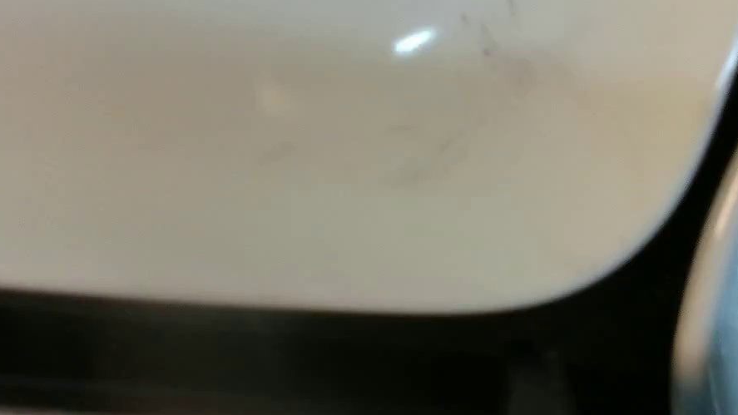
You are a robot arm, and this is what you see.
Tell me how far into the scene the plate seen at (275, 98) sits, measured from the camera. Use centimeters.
About 12.1 cm.
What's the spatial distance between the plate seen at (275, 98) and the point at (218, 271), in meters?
About 0.030 m.
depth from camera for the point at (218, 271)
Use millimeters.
About 127 mm.
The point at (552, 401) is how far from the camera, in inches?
About 3.6 in.
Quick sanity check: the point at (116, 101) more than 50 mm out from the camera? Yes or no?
Yes.
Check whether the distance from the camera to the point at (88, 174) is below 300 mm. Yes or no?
Yes.
